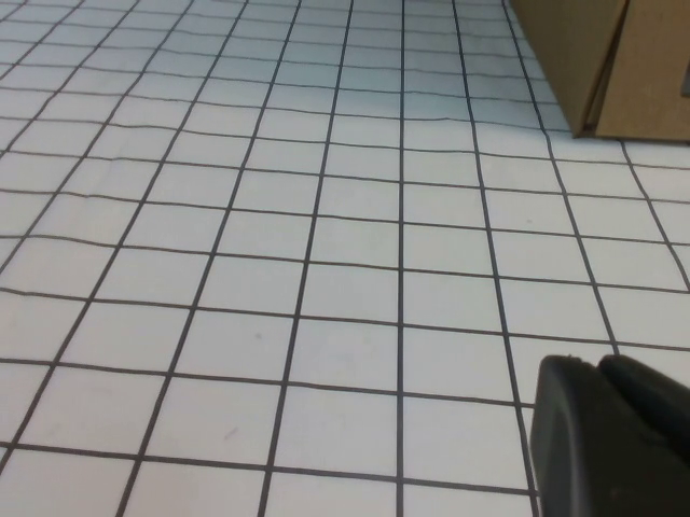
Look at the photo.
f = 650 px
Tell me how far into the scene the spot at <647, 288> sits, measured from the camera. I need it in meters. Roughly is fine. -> The spot at <647, 288> sits 0.32 m from the camera.
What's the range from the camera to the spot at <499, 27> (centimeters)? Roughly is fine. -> The depth of the spot at <499, 27> is 57 cm.
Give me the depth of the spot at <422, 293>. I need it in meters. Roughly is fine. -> From the lens, the spot at <422, 293> is about 0.32 m away.
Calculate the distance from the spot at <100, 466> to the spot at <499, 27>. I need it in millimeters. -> The segment joining the spot at <100, 466> and the spot at <499, 27> has a length of 485 mm.
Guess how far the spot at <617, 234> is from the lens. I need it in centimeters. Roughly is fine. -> The range from the camera to the spot at <617, 234> is 35 cm.
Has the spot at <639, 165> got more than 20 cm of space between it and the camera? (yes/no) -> Yes
